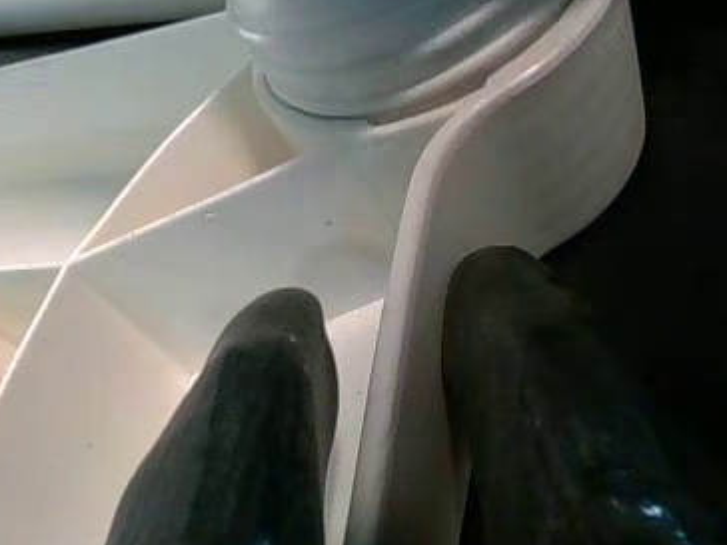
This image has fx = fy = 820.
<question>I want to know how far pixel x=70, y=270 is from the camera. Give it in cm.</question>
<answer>About 13.9 centimeters</answer>
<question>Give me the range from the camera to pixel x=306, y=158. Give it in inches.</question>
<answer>About 4.6 inches</answer>
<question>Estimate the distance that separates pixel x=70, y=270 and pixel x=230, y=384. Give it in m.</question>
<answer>About 0.078 meters</answer>
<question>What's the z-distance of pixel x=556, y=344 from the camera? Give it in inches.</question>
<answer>About 2.9 inches</answer>
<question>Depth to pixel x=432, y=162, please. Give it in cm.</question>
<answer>About 9.3 centimeters</answer>
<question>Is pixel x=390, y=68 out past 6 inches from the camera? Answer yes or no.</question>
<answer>No</answer>
